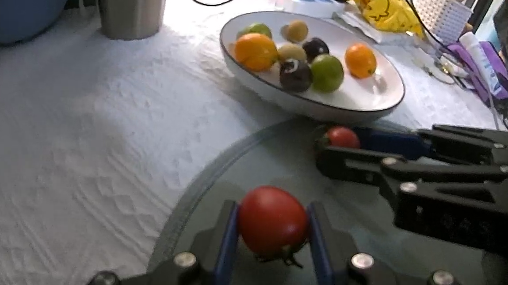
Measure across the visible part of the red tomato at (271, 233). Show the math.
Actual size: about 3.2 cm
Edges: (267, 261), (279, 187)
Apparent size = sqrt((279 - 267)^2 + (261 - 187)^2) = 75 px
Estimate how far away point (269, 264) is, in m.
0.127
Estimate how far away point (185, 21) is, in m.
0.285
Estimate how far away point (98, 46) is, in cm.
21.5
